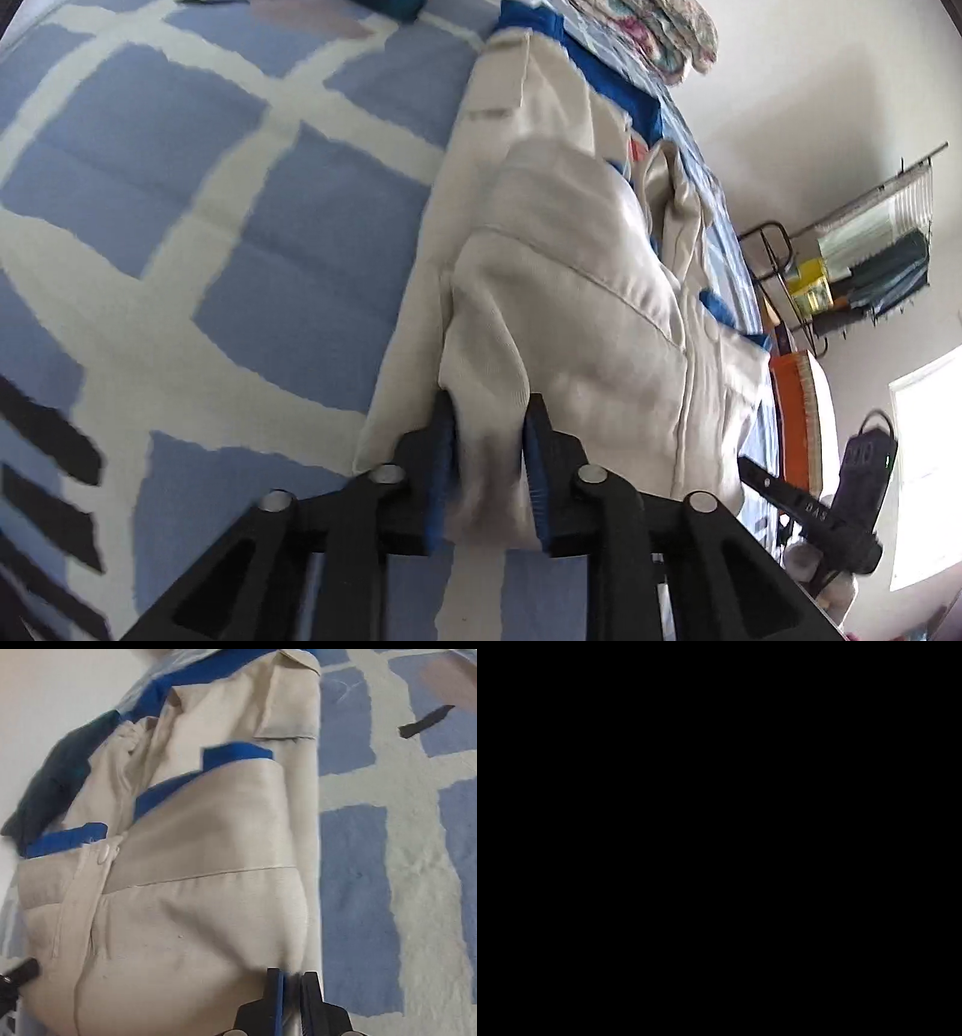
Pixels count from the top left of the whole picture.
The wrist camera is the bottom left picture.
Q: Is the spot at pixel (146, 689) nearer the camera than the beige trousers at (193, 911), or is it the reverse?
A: beige trousers at (193, 911)
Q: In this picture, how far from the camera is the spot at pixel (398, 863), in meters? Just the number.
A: 0.137
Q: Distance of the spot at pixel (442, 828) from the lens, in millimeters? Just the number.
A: 133
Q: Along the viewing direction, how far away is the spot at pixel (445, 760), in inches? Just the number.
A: 6.1
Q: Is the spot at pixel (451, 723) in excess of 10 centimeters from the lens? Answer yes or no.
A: Yes
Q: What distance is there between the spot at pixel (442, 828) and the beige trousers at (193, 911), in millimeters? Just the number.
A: 129
